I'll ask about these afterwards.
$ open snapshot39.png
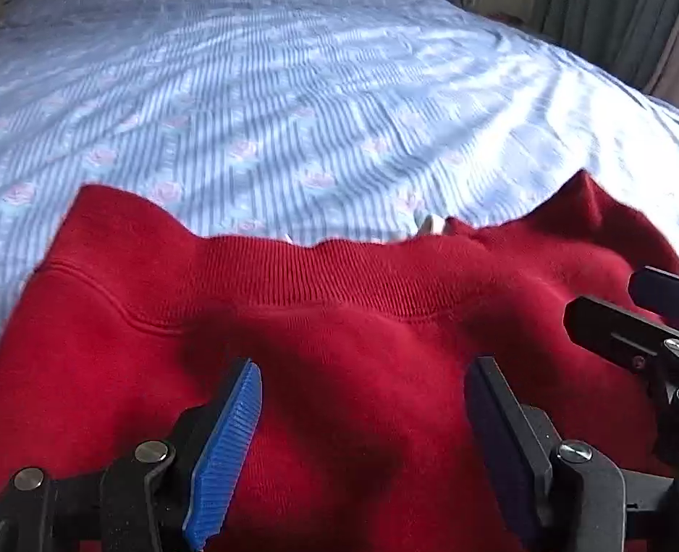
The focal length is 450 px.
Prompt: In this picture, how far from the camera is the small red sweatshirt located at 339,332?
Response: 6.0 in.

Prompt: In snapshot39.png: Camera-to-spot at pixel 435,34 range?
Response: The camera is 31.8 in from the spot at pixel 435,34.

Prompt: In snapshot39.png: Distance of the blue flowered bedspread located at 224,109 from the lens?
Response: Close to 14.1 in.

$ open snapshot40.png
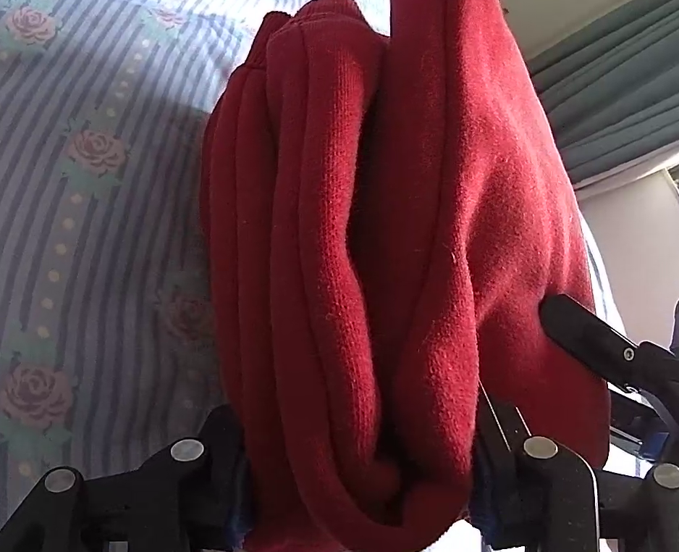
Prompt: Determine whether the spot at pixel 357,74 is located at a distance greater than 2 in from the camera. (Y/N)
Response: Y

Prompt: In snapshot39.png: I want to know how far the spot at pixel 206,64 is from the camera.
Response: It's roughly 17.9 in from the lens.

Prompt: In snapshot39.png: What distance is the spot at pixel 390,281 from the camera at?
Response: The depth is 7.2 in.

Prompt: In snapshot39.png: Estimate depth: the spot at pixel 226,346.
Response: Looks like 5.8 in.

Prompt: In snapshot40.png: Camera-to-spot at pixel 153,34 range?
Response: Depth: 7.6 in.

